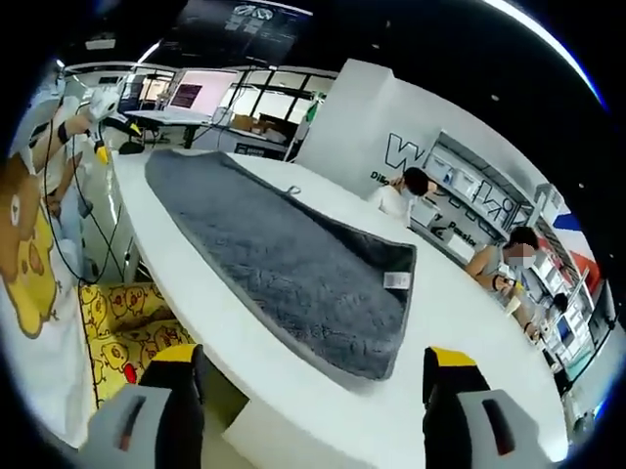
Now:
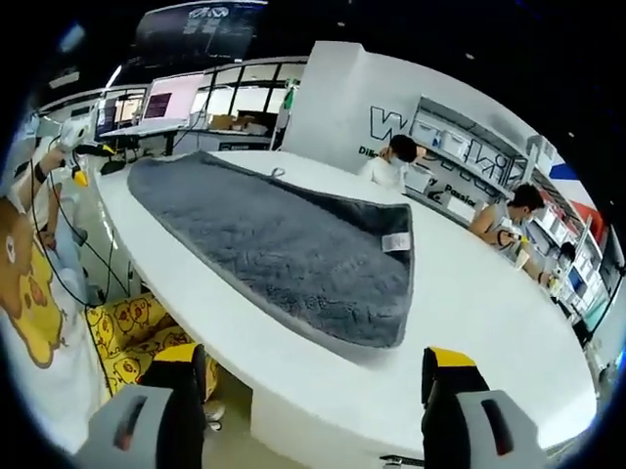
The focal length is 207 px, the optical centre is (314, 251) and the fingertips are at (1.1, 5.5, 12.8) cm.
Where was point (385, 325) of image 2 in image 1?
[377, 359]
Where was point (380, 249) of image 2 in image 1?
[382, 285]
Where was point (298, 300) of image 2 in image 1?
[305, 328]
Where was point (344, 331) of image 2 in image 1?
[341, 361]
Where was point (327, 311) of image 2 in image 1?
[328, 340]
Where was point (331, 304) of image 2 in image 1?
[333, 334]
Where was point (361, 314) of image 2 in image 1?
[358, 347]
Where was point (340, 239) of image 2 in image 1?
[347, 271]
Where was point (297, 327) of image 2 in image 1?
[301, 352]
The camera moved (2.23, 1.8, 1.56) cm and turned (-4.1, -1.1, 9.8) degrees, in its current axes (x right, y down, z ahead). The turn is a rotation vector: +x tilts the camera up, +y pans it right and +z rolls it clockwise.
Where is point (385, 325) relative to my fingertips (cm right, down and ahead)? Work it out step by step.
Same point in image 1: (377, 359)
Lens distortion: too large to triangulate
Estimated depth ≈ 19.8 cm
Right of the camera ≈ 7.4 cm
Down from the camera ≈ 7.7 cm
From the fingertips = (right, down, depth) - fingertips = (7.4, 7.7, 19.8) - (1.1, 5.5, 12.8) = (6.3, 2.2, 7.0) cm
Would the fingertips close on that exact spot? no
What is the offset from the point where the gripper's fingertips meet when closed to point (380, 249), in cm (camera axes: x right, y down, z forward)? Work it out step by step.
Same point in image 1: (382, 285)
Lens distortion: small
Corrected for the turn = (382, 285) rotated by (4.1, 1.1, -9.8) degrees = (389, 258)
Shift in x = 389 - 380 = 9 px, too small to triangulate
Estimated depth ≈ 36.1 cm
Right of the camera ≈ 12.0 cm
Down from the camera ≈ -0.3 cm
From the fingertips = (right, down, depth) - fingertips = (12.0, -0.3, 36.1) - (1.1, 5.5, 12.8) = (10.9, -5.8, 23.3) cm
Would the fingertips close on that exact spot? no
